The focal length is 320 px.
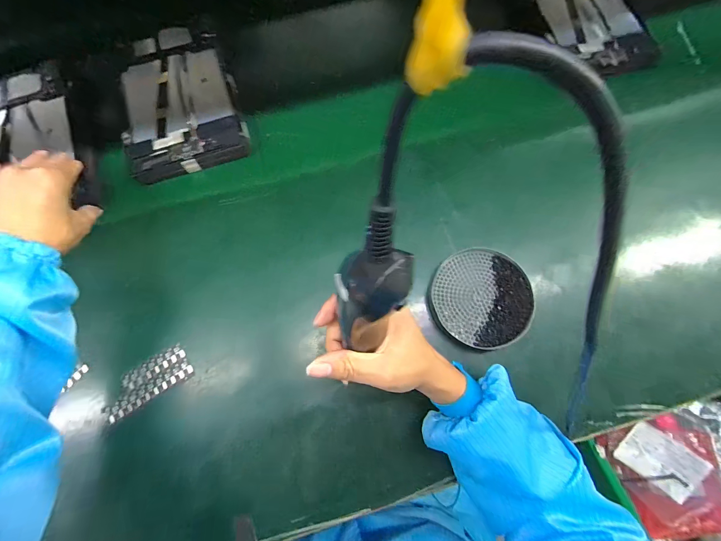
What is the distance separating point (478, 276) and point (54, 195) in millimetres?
441

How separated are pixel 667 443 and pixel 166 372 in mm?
769

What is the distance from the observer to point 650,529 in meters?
0.545

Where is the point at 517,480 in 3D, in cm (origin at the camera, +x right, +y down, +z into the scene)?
(12.8, 17.0, 25.7)

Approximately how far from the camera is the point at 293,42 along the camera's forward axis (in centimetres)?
54.9

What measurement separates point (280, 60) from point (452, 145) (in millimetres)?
345

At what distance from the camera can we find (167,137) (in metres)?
0.412

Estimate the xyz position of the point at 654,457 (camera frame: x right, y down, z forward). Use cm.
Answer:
(50.4, 32.0, 54.2)

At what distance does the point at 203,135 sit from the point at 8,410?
0.333 meters

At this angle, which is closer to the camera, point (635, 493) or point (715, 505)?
point (715, 505)

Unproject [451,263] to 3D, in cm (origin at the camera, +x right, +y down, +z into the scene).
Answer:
(10.9, -0.8, 37.9)

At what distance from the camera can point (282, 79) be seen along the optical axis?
57.6 cm

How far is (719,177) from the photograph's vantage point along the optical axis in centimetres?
49.0

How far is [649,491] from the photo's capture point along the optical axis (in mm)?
542

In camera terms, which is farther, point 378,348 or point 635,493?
point 635,493

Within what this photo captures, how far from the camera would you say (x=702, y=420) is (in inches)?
20.24

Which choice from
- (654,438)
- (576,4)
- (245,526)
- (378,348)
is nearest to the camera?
(378,348)

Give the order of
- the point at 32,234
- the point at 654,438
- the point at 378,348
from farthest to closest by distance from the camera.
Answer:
the point at 654,438 → the point at 32,234 → the point at 378,348

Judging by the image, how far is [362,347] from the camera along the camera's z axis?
9.33 inches

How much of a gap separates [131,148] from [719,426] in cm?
94.5

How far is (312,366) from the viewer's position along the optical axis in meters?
0.227

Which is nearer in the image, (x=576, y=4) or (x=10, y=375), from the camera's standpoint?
(x=10, y=375)

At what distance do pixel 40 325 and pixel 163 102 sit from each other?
314mm
